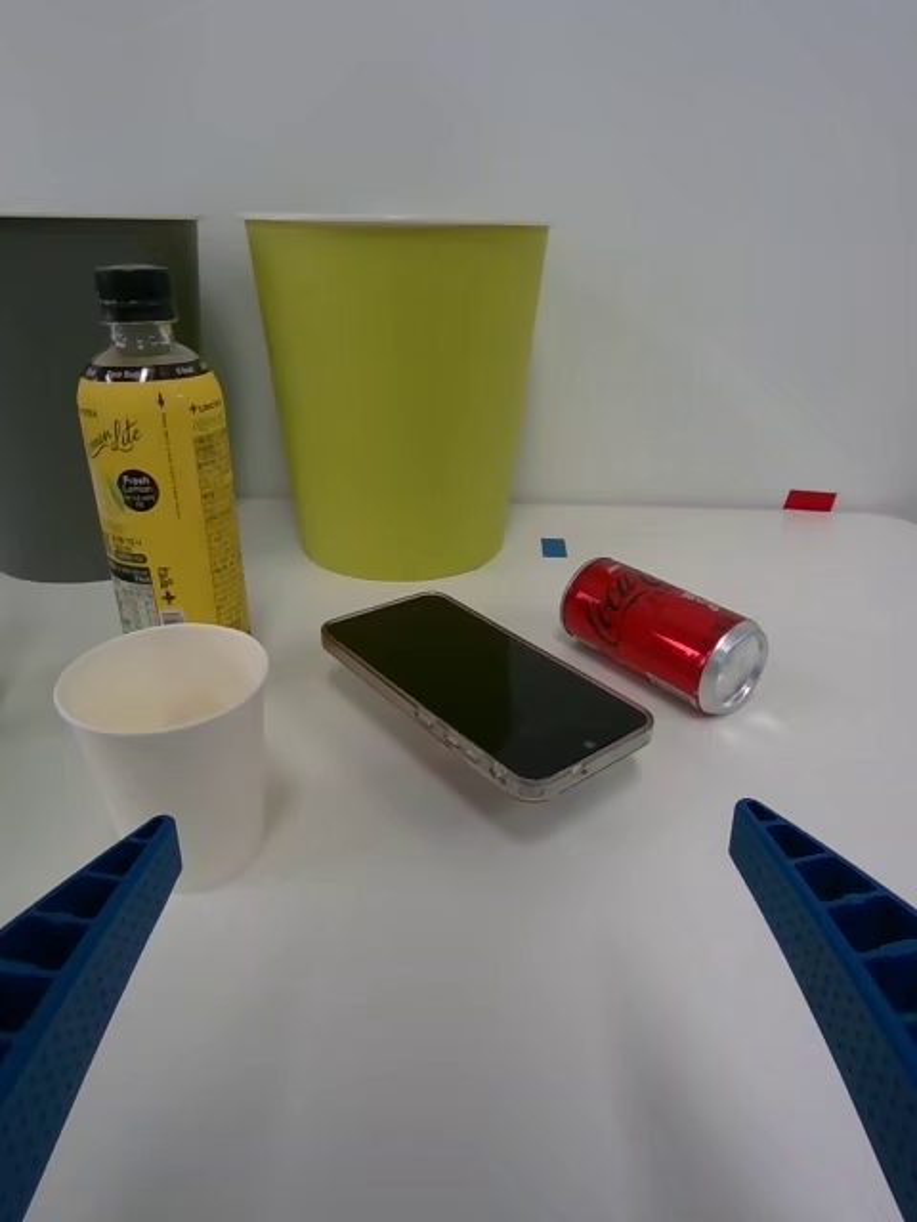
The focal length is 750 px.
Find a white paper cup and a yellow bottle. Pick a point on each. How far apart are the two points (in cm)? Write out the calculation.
White paper cup: at (144, 711), depth ≈ 28.9 cm
Yellow bottle: at (157, 447), depth ≈ 32.6 cm
Gap across the image ≈ 11.1 cm
Depth gap = 32.6 - 28.9 = 3.7 cm
Straight-line distance = sqrt(gap across the image^2 + depth gap^2) = sqrt(11.1^2 + 3.7^2) = 11.7 cm
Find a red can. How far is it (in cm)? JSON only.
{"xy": [705, 655], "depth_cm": 36.6}
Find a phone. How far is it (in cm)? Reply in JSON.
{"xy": [516, 715], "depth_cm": 32.2}
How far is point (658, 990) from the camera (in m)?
0.25
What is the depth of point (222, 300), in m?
0.59
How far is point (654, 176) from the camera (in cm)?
55.6
